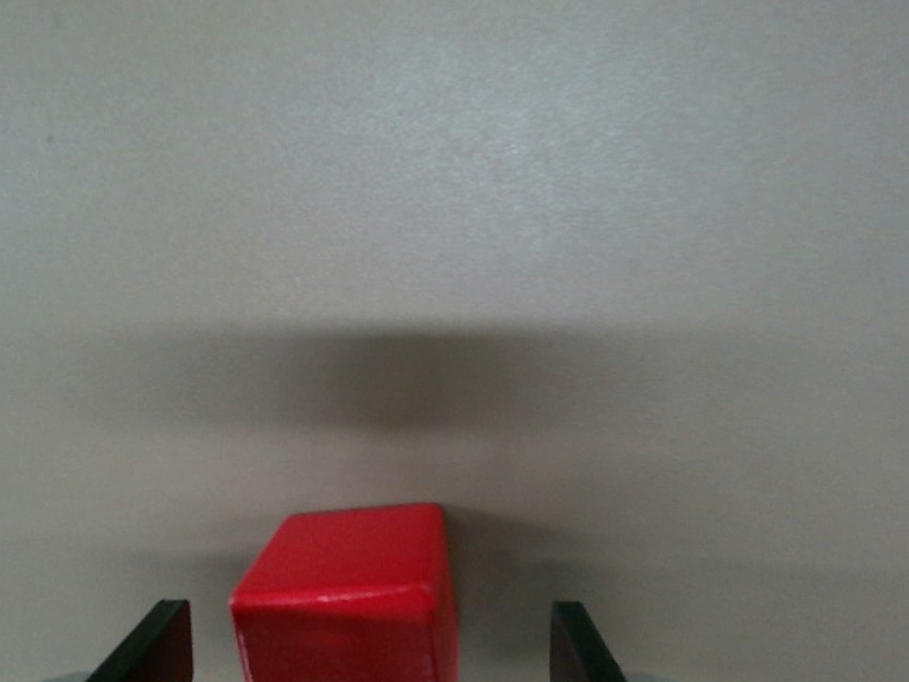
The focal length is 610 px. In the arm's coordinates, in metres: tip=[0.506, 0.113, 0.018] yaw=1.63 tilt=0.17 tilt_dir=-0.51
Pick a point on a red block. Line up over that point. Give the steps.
Red block: pixel (341, 607)
Spot straight below the gripper: (373, 616)
Error right in the image ≈ -0.003 m
Error up in the image ≈ 0.018 m
Image right, in the arm's axes = (cos(yaw), sin(yaw)) = (cos(1.63), sin(1.63)) = (-0.059, 0.998)
Image up, in the arm's axes = (-sin(yaw), cos(yaw)) = (-0.998, -0.059)
Move = error right · image right + error up · image up = -0.003 · (-0.059, 0.998) + 0.018 · (-0.998, -0.059) = (-0.018, -0.004) m
New position = tip + move = (0.506, 0.113) + (-0.018, -0.004) = (0.488, 0.109) m
Distance to move = √((-0.018)² + (-0.004)²) = 0.018 m
Lined up before moving (within 0.02 m)? 0.018 < 0.02, so yes
